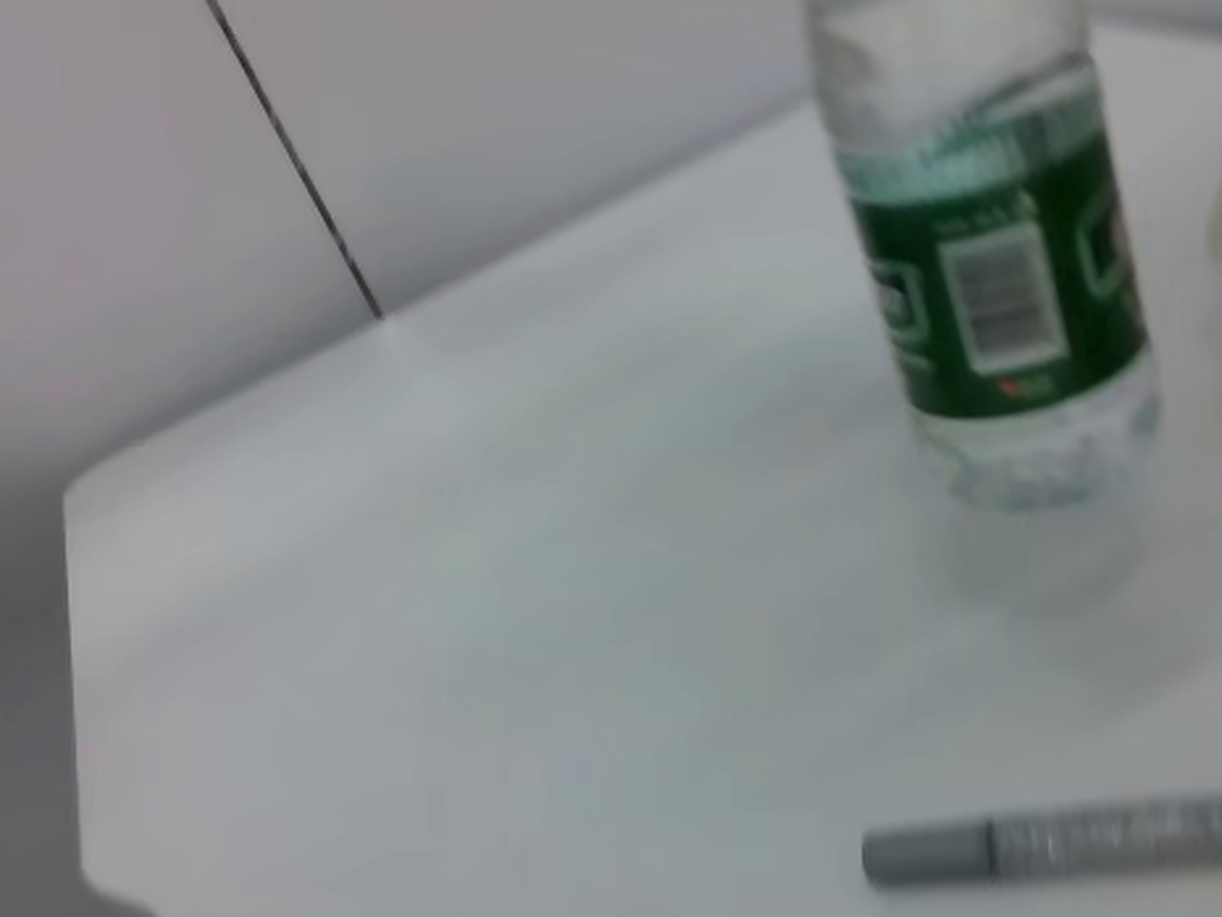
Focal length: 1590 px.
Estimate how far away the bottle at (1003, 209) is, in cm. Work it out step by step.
Actual size ≈ 6.2 cm
Endpoints: (861, 237), (1119, 187)
Size in the image = √((1119 − 861)² + (237 − 187)²) = 263 px
Depth = focal length × actual size ÷ size in the image = 1590 × 6.2 ÷ 263 = 37.5 cm
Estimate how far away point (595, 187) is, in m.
0.922
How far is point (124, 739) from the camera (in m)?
0.586
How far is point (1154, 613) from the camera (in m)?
0.437
